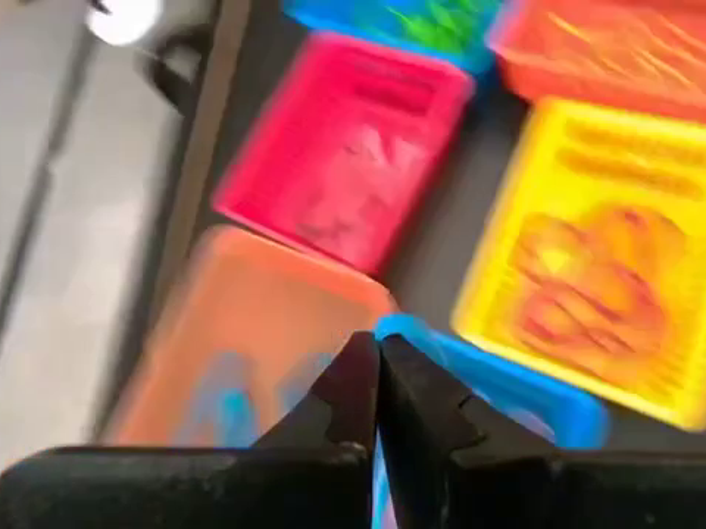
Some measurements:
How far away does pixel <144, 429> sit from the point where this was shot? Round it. 0.30 m
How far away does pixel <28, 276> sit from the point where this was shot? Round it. 1.51 m
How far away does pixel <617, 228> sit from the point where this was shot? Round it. 0.30 m
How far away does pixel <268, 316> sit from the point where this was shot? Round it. 0.35 m
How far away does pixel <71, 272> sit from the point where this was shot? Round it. 1.47 m
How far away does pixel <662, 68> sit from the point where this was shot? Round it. 0.33 m
